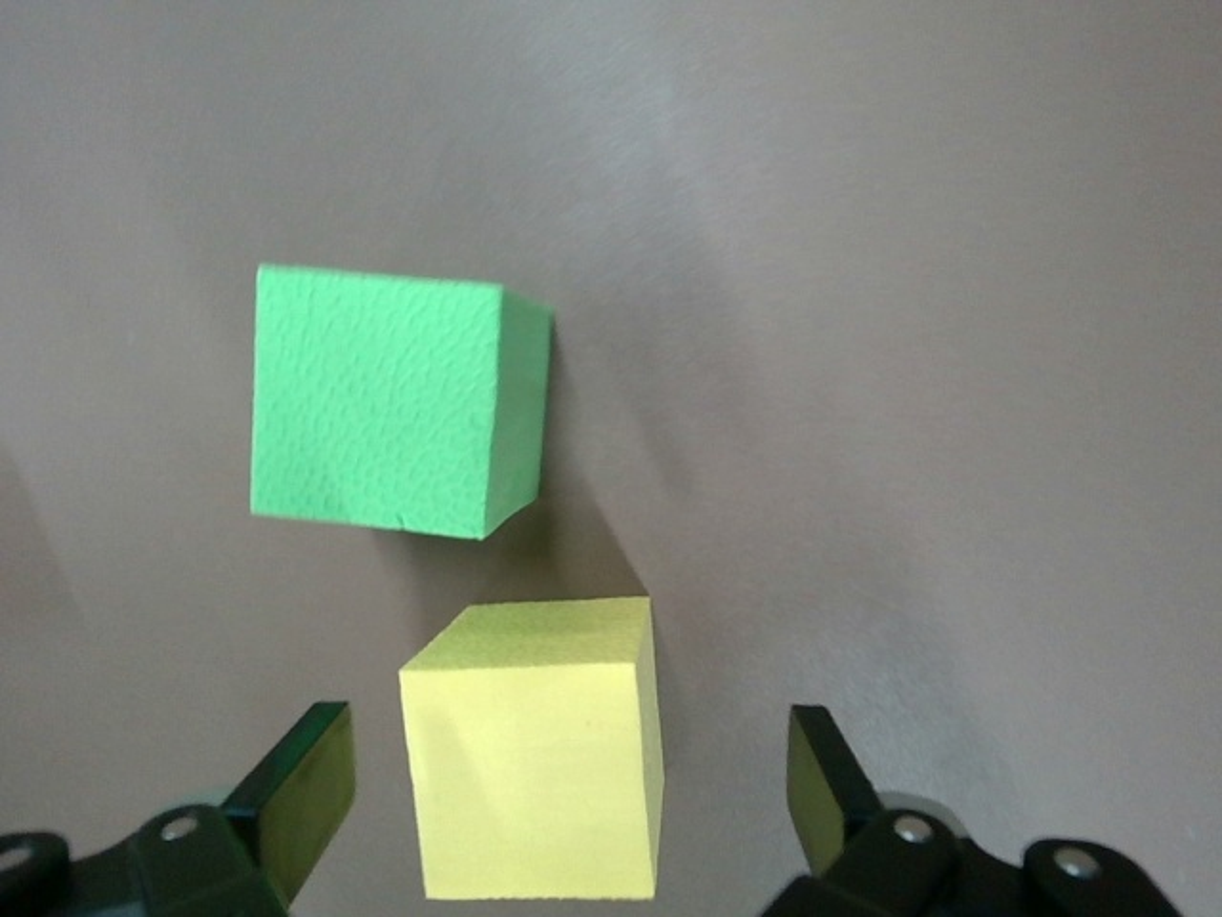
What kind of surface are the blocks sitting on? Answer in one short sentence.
They are on a plain, smooth grey surface.
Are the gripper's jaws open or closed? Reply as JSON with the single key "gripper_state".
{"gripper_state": "open"}
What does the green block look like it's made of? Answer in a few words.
Textured foam
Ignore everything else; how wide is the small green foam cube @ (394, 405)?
Probably around 0.081 m.
